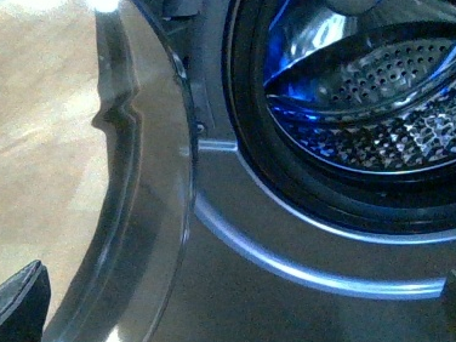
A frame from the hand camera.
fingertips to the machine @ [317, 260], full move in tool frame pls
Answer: right: 12.0 cm, down: 25.6 cm, forward: 33.5 cm
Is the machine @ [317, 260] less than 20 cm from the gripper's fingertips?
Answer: no
